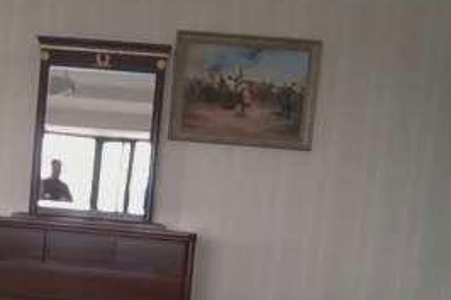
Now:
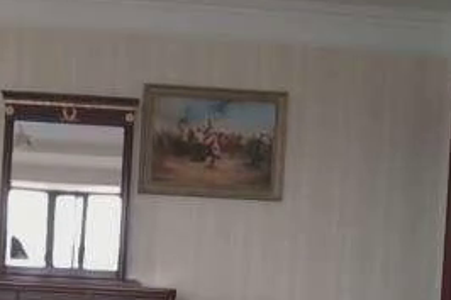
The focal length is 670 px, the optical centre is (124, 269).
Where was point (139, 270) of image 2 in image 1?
[166, 214]
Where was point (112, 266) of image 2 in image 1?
[140, 210]
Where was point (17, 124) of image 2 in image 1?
[54, 69]
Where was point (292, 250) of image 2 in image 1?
[318, 199]
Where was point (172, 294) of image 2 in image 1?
[192, 238]
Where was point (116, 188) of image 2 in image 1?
[148, 134]
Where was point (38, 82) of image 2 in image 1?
[73, 27]
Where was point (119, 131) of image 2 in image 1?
[151, 77]
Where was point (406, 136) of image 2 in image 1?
[442, 87]
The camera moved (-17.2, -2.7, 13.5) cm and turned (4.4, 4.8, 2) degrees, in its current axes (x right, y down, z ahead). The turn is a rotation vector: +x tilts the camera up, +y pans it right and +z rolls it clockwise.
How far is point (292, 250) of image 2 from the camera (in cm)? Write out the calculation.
Match in image 1: (318, 199)
Lens distortion: small
With the camera's turn undone = (318, 199) rotated by (-4.4, -4.8, -2) degrees = (256, 246)
Shift in x = 256 - 292 = -36 px
Pixels from centre = 256 - 124 = 132 px
Depth = (focal length · move right - pixels from centre · move ahead) / shift = (670 · (-17.2) - 132 · 13.5) / (-36) = (-11524 - 1782) / (-36) = -13306 / (-36) = 369.6 cm
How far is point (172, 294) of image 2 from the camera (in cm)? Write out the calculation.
Match in image 1: (192, 238)
Lens distortion: small
With the camera's turn undone = (192, 238) rotated by (-4.4, -4.8, -2) degrees = (135, 288)
Shift in x = 135 - 172 = -37 px
Pixels from centre = 135 - 124 = 11 px
Depth = (focal length · move right - pixels from centre · move ahead) / shift = (670 · (-17.2) - 11 · 13.5) / (-37) = (-11524 - 148.5) / (-37) = -11672.5 / (-37) = 315.5 cm
